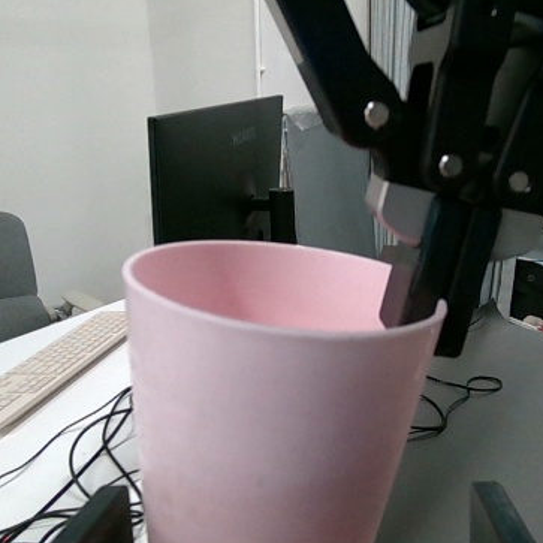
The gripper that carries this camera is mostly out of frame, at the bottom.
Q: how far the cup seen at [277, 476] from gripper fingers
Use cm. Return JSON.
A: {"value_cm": 2}
